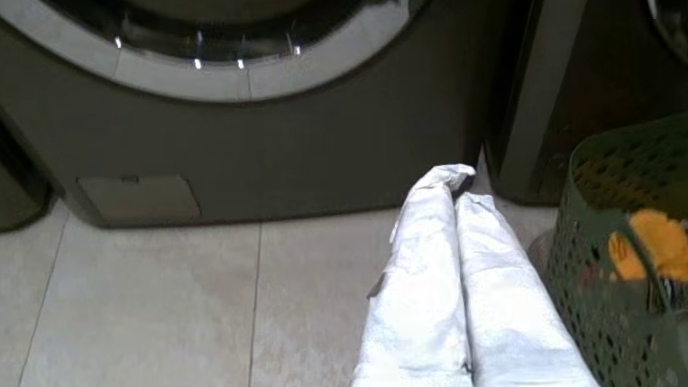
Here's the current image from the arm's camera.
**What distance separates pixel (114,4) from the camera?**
About 70 cm from the camera.

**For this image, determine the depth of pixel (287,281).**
Looks like 95 cm.

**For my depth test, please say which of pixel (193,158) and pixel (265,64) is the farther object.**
Pixel (193,158) sits farther back.

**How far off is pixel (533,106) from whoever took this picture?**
It's roughly 84 cm from the lens.

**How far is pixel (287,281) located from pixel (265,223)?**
Somewhere around 12 cm.

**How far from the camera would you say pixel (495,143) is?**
About 98 cm from the camera.

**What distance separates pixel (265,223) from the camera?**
I'd say 102 cm.

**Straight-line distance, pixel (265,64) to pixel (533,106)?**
Roughly 38 cm.

